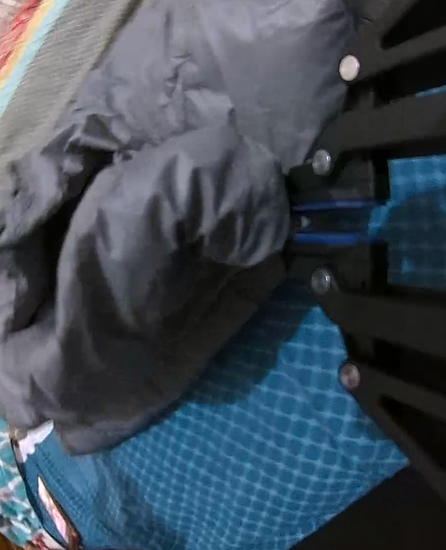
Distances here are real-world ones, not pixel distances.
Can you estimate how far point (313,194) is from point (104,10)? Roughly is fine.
0.60 meters
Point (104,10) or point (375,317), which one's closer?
point (375,317)
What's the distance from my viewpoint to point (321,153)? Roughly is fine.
0.08 meters
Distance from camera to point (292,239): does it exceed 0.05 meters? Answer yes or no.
yes
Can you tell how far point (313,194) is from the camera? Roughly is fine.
0.08 meters
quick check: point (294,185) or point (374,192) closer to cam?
point (374,192)
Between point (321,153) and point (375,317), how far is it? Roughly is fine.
0.05 meters
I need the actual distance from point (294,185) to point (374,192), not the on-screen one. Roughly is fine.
0.03 meters
